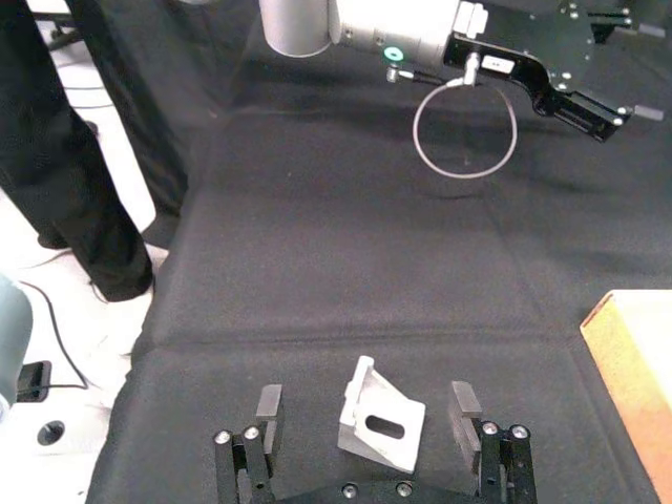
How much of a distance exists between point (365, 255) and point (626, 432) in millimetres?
186

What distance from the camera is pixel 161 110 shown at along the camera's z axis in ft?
2.53

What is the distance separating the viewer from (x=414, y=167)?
37.8 centimetres

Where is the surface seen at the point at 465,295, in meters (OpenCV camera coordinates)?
(0.090, 0.029, 0.284)

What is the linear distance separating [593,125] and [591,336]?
139mm

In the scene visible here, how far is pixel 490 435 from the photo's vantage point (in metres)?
0.13

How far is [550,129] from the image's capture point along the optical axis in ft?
1.40

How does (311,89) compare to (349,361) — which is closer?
(349,361)

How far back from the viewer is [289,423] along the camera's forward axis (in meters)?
0.22

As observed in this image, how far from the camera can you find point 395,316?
0.27m

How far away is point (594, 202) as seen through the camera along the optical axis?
354mm

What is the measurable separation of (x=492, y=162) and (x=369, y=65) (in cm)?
21.6

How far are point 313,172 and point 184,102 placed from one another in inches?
19.96

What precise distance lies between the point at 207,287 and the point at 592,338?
0.25 meters

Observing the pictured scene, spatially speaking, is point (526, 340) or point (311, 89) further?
point (311, 89)

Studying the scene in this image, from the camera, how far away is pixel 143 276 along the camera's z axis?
89.8 cm

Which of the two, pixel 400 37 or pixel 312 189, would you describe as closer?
pixel 400 37

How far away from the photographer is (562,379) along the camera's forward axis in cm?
24.5

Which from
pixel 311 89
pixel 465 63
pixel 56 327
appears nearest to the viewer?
pixel 465 63

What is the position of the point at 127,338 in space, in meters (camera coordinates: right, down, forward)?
(-0.427, 0.177, 0.846)

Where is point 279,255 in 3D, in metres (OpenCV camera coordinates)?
(-0.041, 0.002, 0.304)

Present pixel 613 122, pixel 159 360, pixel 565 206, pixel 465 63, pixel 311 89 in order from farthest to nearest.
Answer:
pixel 311 89 → pixel 565 206 → pixel 465 63 → pixel 613 122 → pixel 159 360

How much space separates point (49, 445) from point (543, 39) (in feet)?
2.52
